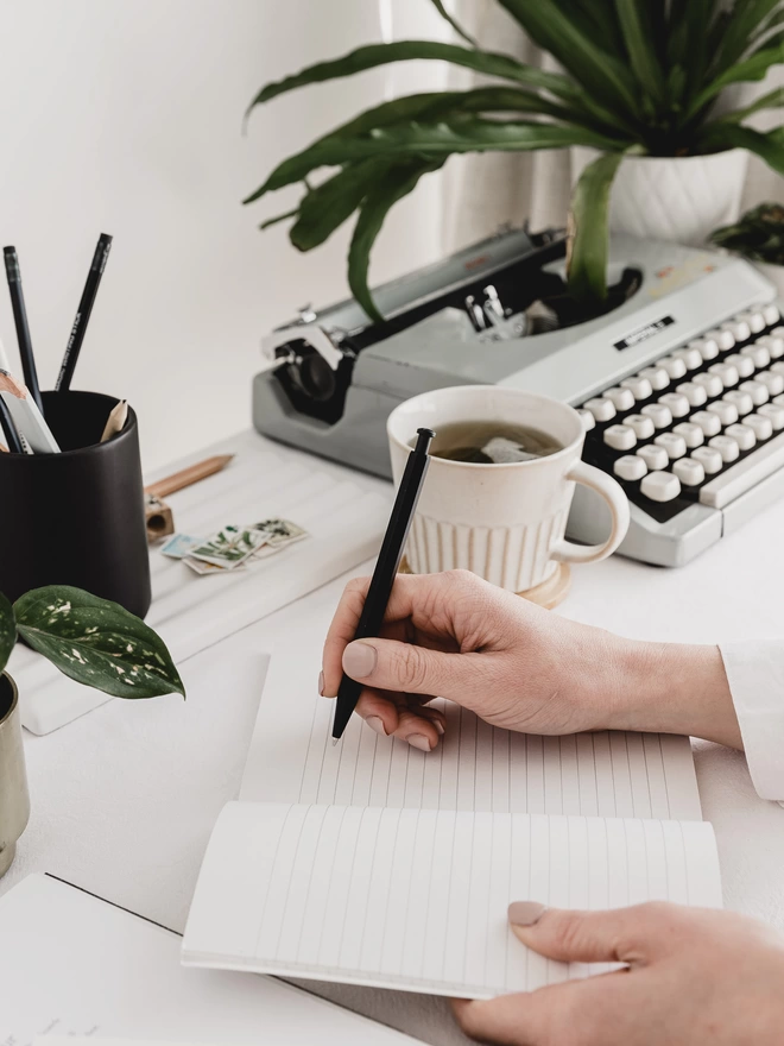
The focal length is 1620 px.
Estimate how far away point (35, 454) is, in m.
0.744
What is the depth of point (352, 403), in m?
0.975
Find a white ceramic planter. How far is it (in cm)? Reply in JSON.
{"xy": [672, 194], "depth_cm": 113.0}
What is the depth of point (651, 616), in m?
0.830
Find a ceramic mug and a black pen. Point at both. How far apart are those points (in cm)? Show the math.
Ceramic mug: at (499, 495), depth ≈ 78.8 cm
Black pen: at (385, 569), depth ≈ 71.2 cm
Difference in the image plane ≈ 6.5 cm
Depth difference = 78.8 - 71.2 = 7.6 cm
Total distance = √(difference in the image plane² + depth difference²) = √(6.5² + 7.6²) = 10.0 cm
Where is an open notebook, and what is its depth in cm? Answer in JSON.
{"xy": [435, 845], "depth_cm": 63.5}
